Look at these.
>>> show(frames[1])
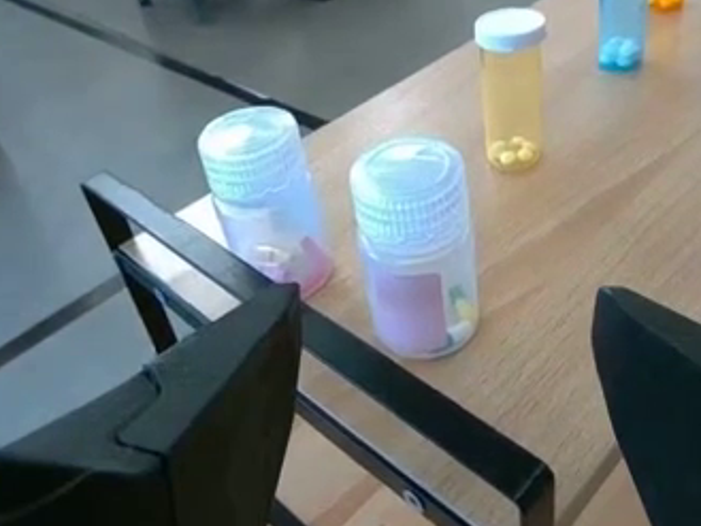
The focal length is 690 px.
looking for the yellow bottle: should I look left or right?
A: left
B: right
B
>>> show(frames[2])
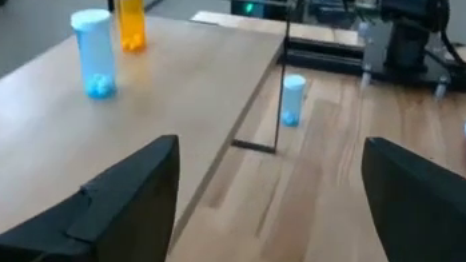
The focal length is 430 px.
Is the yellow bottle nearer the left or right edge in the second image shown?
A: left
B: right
A
